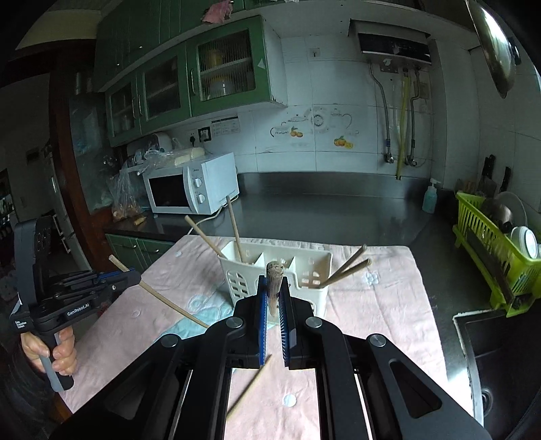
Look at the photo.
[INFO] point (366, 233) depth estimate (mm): 674
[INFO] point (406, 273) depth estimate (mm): 448
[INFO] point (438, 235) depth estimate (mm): 602
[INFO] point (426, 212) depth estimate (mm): 781
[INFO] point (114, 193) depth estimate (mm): 1039
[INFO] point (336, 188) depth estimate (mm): 1048
